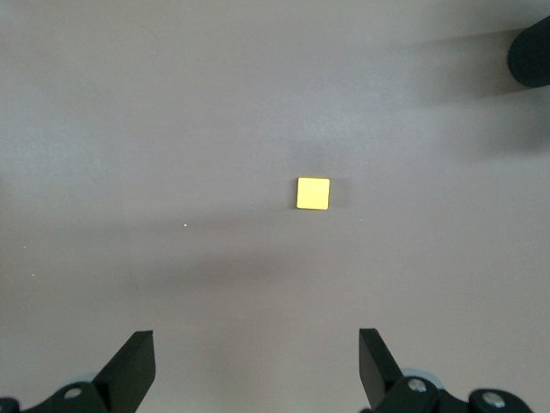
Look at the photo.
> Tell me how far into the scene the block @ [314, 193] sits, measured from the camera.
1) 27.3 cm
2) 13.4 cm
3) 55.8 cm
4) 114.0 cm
3
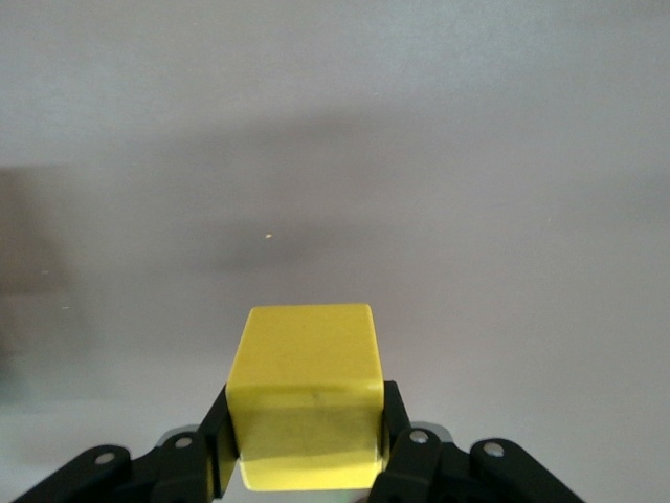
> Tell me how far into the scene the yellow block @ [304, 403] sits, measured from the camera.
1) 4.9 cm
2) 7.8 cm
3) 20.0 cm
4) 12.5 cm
4
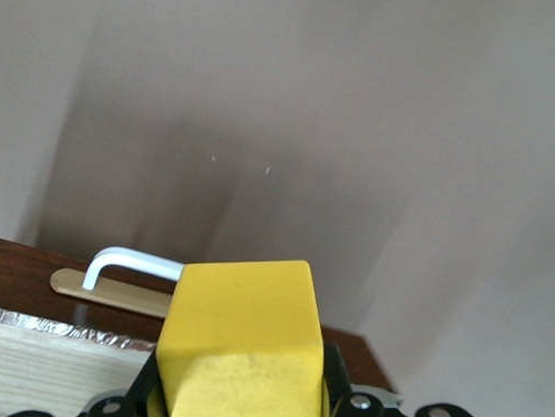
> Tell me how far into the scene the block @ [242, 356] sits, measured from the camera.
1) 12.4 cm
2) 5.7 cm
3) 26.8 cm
1
